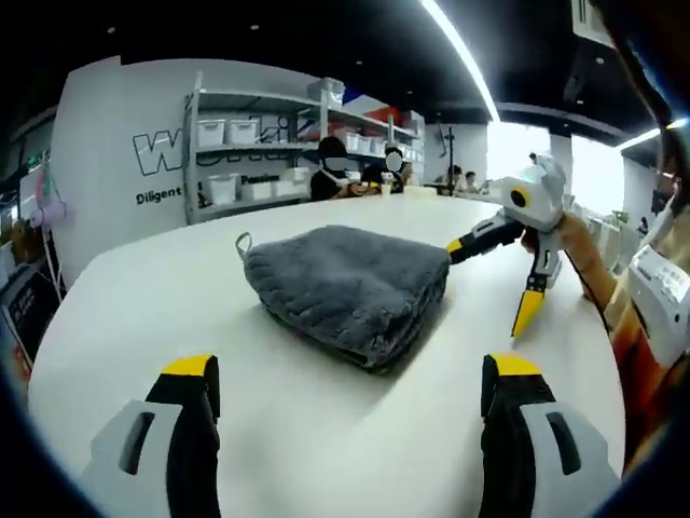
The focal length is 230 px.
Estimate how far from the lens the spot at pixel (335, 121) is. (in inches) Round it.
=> 123in
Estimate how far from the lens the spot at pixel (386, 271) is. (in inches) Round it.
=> 8in
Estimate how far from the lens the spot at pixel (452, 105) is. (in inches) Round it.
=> 166in
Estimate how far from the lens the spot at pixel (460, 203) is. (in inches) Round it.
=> 54in
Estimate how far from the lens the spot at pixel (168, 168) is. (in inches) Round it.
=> 67in
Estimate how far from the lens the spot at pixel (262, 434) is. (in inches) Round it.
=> 4in
